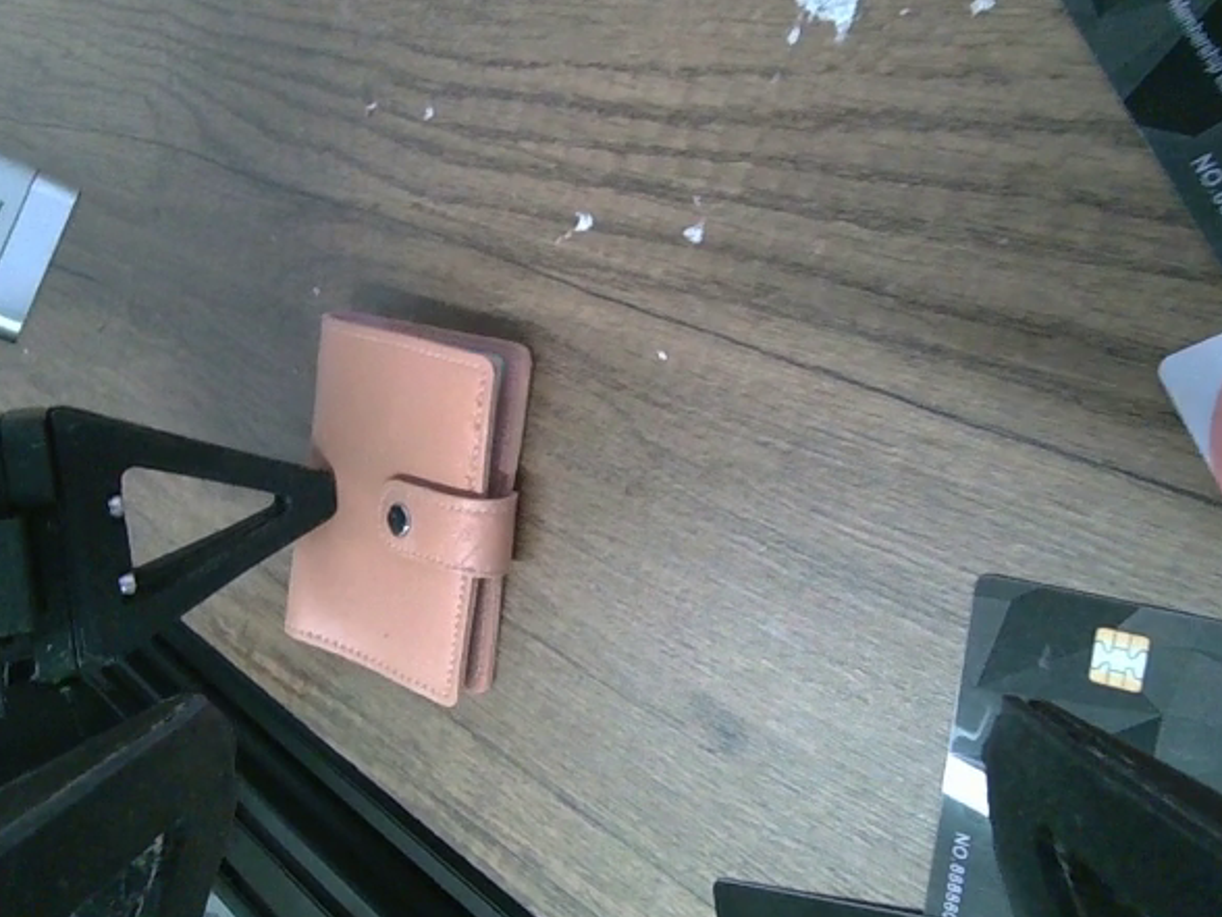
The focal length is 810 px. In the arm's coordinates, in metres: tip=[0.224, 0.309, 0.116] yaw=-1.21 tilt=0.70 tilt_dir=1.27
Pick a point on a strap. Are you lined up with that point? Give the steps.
Strap: at (441, 527)
Spot straight below the gripper: (863, 595)
Error right in the picture ≈ -0.111 m
Error up in the picture ≈ 0.010 m
Picture right, in the arm's axes = (cos(yaw), sin(yaw)) = (cos(-1.21), sin(-1.21)) = (0.353, -0.936)
Picture up, in the arm's axes = (-sin(yaw), cos(yaw)) = (0.936, 0.353)
Move = error right × picture right + error up × picture up = -0.111 × (0.353, -0.936) + 0.010 × (0.936, 0.353) = (-0.030, 0.107) m
Goal = tip + move = (0.224, 0.309) + (-0.030, 0.107) = (0.194, 0.416) m
Distance to move = √((-0.030)² + 0.107²) = 0.111 m
Lined up (within 0.02 m)? 0.111 ≥ 0.02, so no
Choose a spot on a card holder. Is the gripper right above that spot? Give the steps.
Card holder: at (395, 589)
Spot straight below the gripper: (863, 595)
Error right in the picture ≈ -0.132 m
Error up in the picture ≈ -0.010 m
Picture right, in the arm's axes = (cos(yaw), sin(yaw)) = (cos(-1.21), sin(-1.21)) = (0.353, -0.936)
Picture up, in the arm's axes = (-sin(yaw), cos(yaw)) = (0.936, 0.353)
Move = error right × picture right + error up × picture up = -0.132 × (0.353, -0.936) + (-0.010) × (0.936, 0.353) = (-0.056, 0.120) m
Goal = tip + move = (0.224, 0.309) + (-0.056, 0.120) = (0.168, 0.429) m
Distance to move = √((-0.056)² + 0.120²) = 0.132 m
Lined up (within 0.02 m)? 0.132 ≥ 0.02, so no
